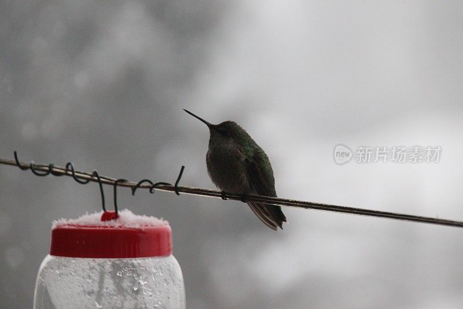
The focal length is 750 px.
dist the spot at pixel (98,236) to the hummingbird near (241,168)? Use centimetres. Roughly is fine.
about 15 cm
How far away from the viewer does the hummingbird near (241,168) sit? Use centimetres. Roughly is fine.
about 49 cm
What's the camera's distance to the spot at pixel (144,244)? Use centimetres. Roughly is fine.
about 37 cm
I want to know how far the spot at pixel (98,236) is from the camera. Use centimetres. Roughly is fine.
about 36 cm
